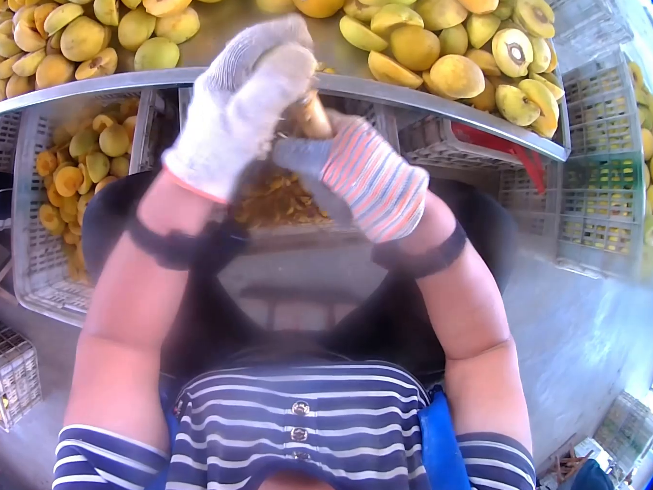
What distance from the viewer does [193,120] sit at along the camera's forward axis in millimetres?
185

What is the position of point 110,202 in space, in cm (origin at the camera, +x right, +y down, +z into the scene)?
(-23.6, -4.7, 26.2)

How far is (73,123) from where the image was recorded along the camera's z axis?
0.443 meters

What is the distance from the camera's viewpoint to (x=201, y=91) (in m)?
0.178

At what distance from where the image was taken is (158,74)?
0.837ft

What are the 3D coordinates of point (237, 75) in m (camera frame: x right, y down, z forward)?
(-0.056, -0.116, 0.172)

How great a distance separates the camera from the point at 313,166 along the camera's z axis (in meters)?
0.226

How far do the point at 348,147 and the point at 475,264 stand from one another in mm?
161

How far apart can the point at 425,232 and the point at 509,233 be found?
0.585 m

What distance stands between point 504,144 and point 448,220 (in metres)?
0.454

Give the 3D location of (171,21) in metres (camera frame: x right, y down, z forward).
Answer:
(-0.180, -0.290, 0.260)

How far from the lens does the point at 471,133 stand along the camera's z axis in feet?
1.951

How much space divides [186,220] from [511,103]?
40.1 cm

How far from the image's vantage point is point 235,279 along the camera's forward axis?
0.724m

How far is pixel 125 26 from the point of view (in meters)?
0.238

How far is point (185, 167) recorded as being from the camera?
192 millimetres
